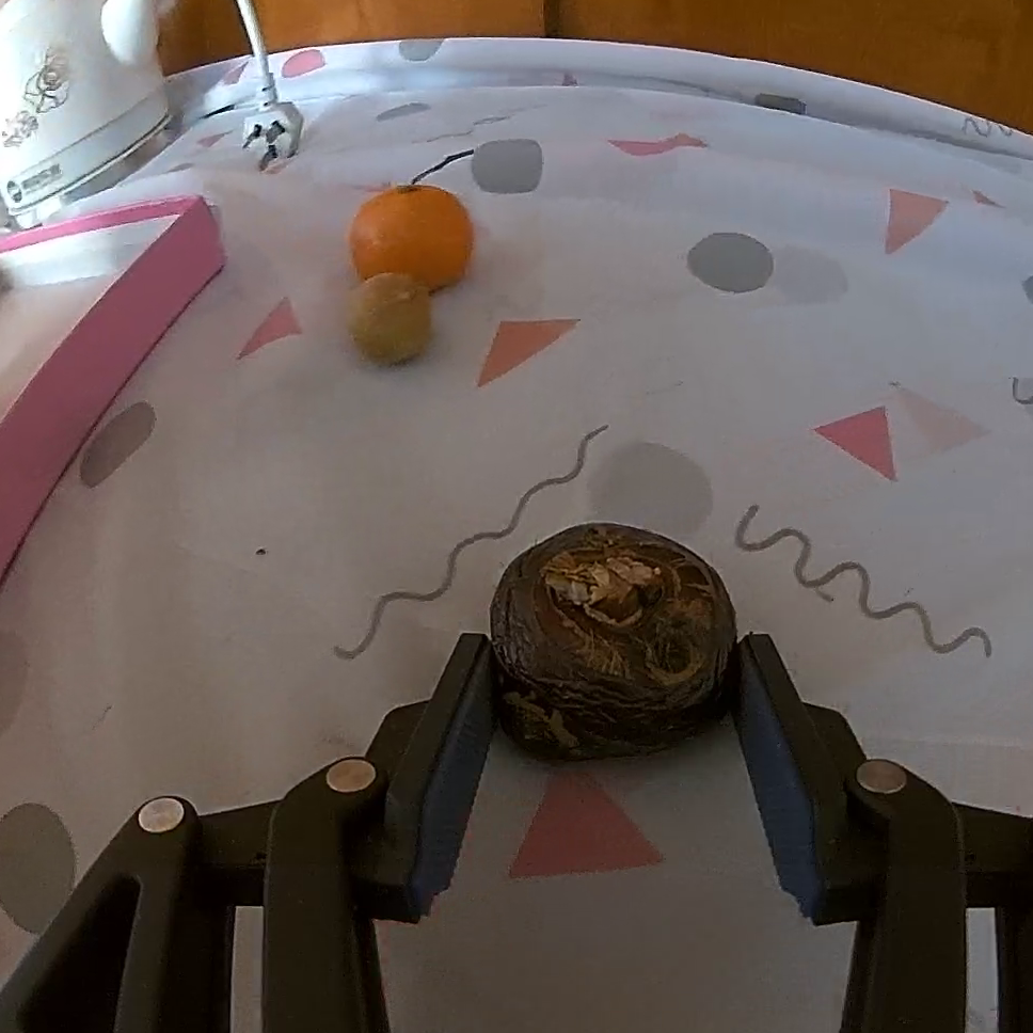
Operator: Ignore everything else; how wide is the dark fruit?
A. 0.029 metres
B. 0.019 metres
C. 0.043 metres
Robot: C
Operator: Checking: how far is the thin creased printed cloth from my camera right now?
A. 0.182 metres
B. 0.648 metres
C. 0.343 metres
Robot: A
